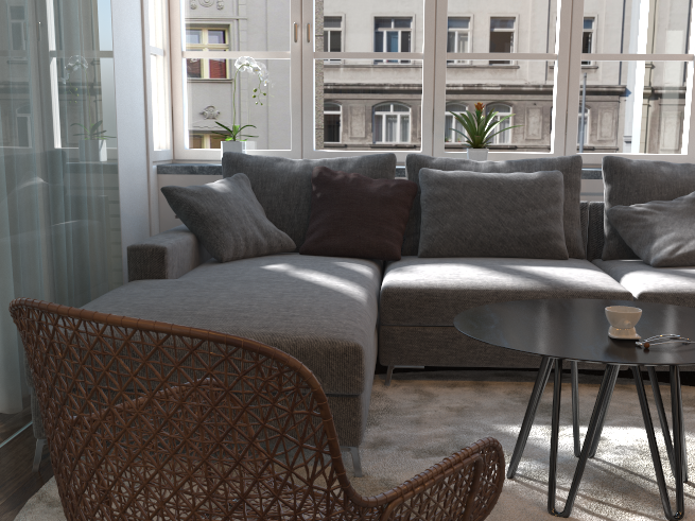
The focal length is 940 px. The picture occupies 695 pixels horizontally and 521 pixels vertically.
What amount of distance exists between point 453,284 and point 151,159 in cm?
181

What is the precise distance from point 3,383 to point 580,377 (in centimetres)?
219

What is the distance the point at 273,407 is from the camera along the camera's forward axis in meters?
1.26

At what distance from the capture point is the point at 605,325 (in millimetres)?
2509

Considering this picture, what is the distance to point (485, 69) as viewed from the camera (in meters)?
58.1

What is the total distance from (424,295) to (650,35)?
5273 centimetres

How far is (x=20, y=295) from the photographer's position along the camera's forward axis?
3.10 m

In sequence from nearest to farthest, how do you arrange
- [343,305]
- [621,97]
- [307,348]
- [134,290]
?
[307,348] → [343,305] → [134,290] → [621,97]

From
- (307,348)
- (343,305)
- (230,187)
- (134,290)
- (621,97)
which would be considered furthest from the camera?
(621,97)

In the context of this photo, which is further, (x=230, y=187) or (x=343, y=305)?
(x=230, y=187)

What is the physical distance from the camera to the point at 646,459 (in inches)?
110

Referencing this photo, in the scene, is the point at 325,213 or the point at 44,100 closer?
the point at 44,100

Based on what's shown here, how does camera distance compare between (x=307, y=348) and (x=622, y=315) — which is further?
(x=307, y=348)

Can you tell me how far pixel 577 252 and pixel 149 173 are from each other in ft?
6.78

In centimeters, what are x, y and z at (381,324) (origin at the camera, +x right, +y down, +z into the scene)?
(13, 25, 362)

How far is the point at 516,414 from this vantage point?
3.26 meters

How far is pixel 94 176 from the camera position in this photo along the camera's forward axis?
3.83 m

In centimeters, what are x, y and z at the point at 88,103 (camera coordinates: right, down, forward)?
(-102, -61, 376)

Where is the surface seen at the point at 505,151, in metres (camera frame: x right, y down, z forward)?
(9.71, -6.67, 58.03)

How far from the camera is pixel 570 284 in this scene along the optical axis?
3.56 m

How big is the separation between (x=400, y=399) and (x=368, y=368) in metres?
0.77

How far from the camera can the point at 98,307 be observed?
116 inches

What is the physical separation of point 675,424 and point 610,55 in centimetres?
292
